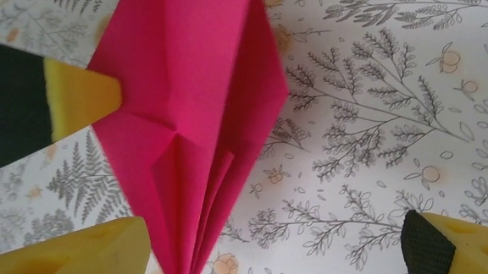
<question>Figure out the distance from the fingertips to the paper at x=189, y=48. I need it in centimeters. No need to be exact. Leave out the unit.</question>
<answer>11</answer>
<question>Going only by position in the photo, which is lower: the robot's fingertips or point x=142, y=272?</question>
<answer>point x=142, y=272</answer>
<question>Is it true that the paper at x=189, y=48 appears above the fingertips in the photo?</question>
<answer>yes</answer>
